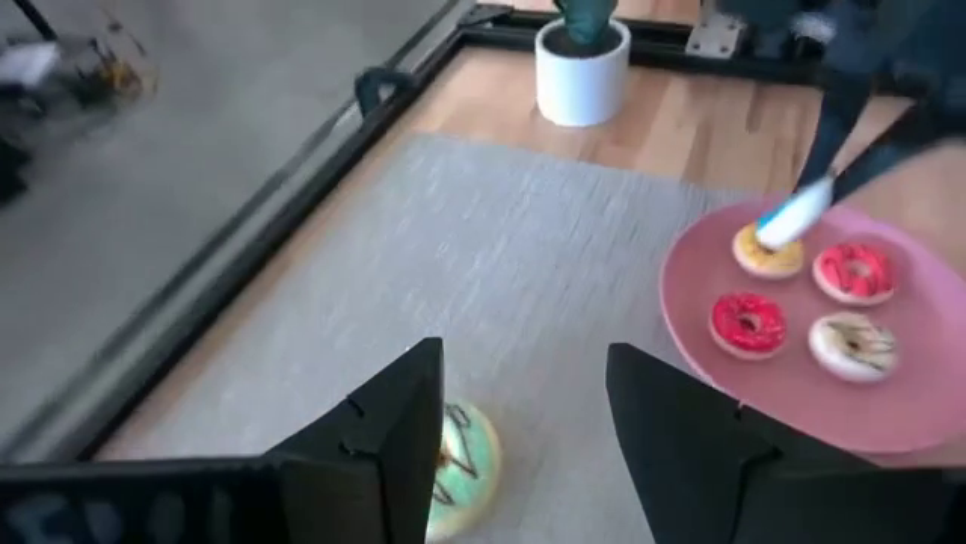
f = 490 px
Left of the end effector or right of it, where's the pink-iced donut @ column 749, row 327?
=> right
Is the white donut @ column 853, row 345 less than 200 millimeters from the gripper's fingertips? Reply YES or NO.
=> NO
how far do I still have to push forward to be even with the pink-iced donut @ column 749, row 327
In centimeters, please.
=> 20.0
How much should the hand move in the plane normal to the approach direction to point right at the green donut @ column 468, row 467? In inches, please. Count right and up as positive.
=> -0.8, -5.7
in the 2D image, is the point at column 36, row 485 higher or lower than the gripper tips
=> lower
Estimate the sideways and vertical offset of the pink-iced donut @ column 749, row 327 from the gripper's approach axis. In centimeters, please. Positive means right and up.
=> 16.5, -8.7
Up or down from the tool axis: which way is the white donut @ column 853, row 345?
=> down
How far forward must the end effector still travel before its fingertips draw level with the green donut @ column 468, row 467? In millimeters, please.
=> 132
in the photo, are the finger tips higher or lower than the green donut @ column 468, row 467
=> higher
